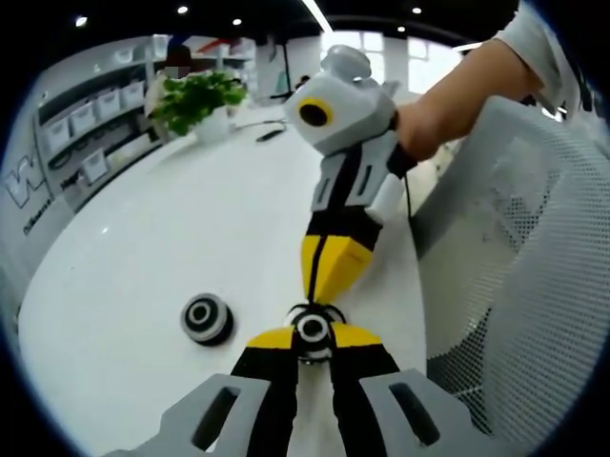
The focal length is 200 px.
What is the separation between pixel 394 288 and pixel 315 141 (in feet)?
0.455

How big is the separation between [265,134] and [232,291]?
0.515m

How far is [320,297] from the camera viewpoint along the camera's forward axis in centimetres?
12.5

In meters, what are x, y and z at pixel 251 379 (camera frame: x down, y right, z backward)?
(0.055, -0.022, -0.060)

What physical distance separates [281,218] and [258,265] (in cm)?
7.3

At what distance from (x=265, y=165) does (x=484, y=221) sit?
1.206 feet

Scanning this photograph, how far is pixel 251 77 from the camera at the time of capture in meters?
3.020

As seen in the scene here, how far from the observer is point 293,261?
19.1cm

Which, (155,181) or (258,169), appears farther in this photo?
(155,181)

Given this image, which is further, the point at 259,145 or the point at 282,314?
the point at 259,145

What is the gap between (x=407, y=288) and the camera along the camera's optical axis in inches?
6.20

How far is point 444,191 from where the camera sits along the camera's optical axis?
18.7cm

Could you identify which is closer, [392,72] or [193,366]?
[193,366]

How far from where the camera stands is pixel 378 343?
83 millimetres

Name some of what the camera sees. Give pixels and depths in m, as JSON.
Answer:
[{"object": "wheel", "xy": [313, 327], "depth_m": 0.122}]

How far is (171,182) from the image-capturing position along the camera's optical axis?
39.2cm

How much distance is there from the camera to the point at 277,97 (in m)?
1.607

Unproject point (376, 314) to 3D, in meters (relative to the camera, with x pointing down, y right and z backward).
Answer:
(0.063, 0.051, -0.143)
